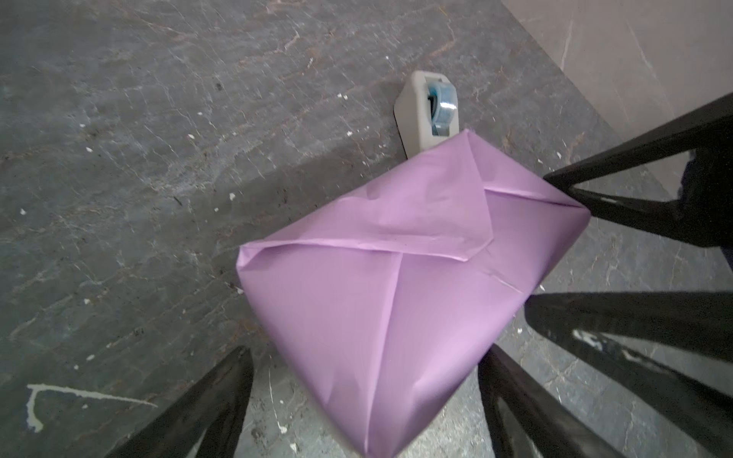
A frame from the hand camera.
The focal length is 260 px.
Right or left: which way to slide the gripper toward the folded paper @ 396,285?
right
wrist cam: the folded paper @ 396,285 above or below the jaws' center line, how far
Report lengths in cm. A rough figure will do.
3cm up
